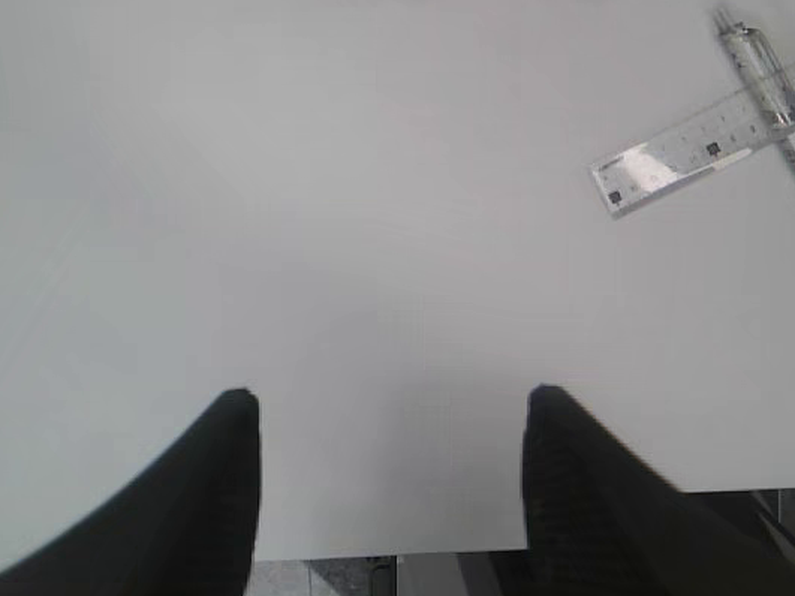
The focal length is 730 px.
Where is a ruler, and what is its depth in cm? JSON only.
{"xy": [722, 135], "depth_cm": 35.1}
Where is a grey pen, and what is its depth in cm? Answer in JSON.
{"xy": [752, 53], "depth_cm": 34.6}
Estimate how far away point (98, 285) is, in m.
0.350
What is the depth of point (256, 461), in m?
0.117
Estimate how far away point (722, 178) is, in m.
0.357
